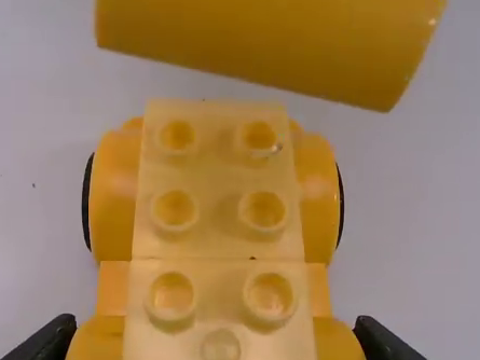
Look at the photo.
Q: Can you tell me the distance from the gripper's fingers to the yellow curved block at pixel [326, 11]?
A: roughly 0.072 metres
